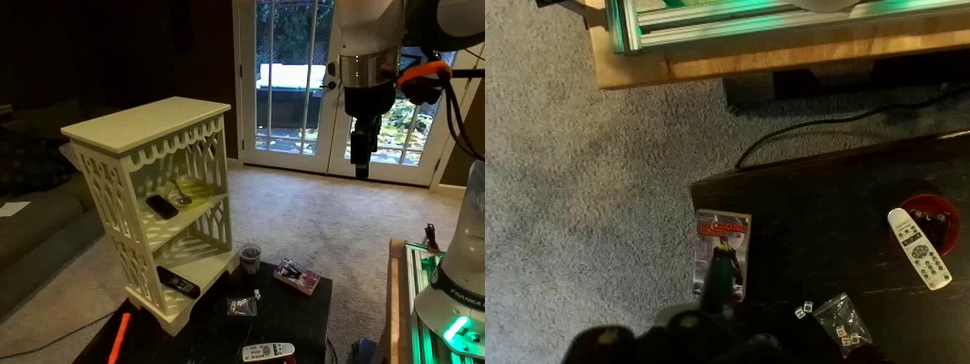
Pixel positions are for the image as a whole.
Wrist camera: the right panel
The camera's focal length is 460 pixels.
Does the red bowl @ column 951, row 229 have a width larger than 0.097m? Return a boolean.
False
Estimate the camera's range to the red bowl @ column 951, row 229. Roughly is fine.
79cm
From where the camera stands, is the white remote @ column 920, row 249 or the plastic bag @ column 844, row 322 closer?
The white remote
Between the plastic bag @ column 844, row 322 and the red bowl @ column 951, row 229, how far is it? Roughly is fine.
28cm
